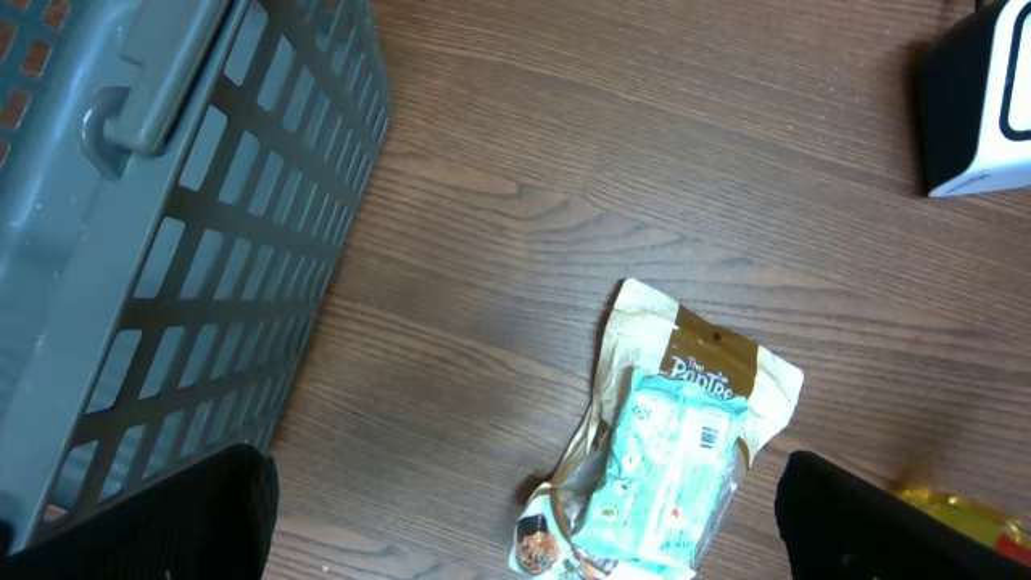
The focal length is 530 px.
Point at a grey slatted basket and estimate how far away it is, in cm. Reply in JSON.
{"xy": [173, 244], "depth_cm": 16.9}
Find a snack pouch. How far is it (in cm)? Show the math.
Position in the image: (693, 392)
Edges: (579, 427), (732, 494)
Apparent span = √((732 - 579)² + (494 - 427)²) = 167 px
Real span ≈ 11.2 cm
Distance = focal length × real span / apparent span = 530 × 11.2 / 167 = 35.5 cm
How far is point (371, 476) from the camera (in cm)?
38.6
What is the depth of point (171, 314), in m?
0.18
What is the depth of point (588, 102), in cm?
40.3
